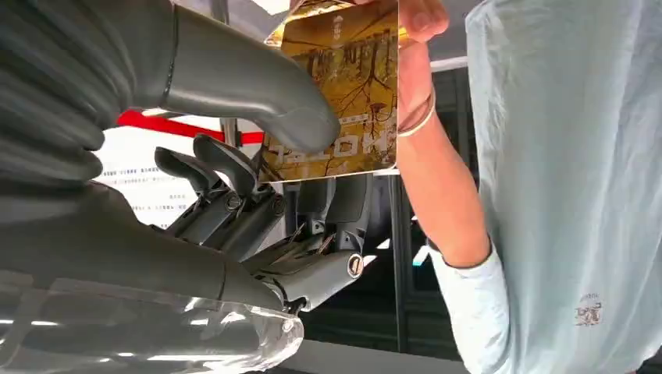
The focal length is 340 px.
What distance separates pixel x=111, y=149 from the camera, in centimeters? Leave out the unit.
339.0

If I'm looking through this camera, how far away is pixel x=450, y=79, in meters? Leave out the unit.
3.664

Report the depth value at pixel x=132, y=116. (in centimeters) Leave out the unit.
103.5

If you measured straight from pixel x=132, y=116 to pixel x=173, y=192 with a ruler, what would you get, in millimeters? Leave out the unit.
2352

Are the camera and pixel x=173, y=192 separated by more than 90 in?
yes

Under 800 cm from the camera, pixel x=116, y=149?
yes

